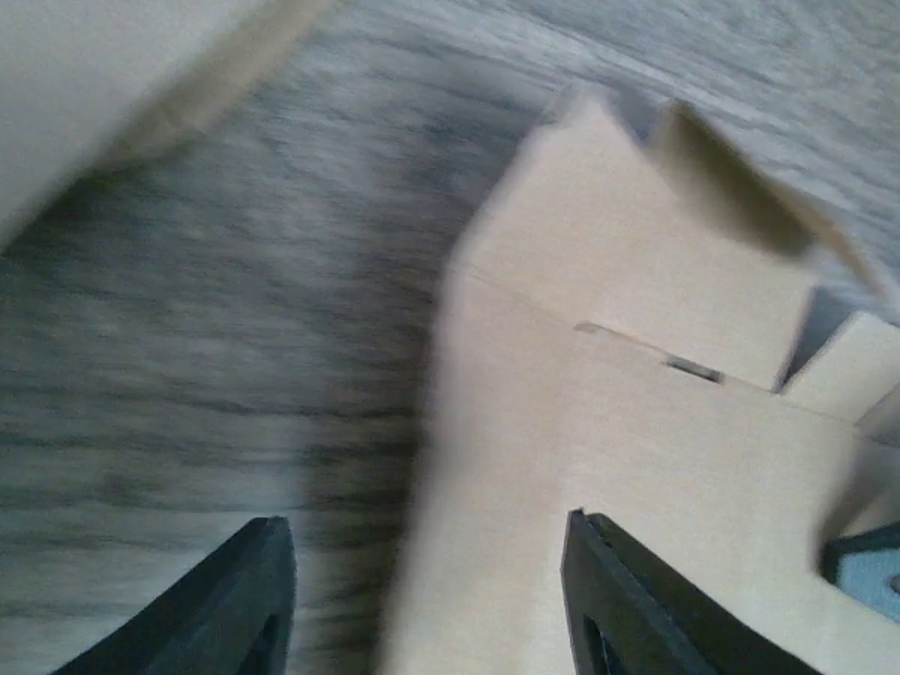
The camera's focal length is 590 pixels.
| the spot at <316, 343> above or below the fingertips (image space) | above |
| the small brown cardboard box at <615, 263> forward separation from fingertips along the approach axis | 0.08 meters |
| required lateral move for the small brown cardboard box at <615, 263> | right |
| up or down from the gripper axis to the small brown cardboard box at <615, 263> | up |
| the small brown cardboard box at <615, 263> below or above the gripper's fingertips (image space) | above |
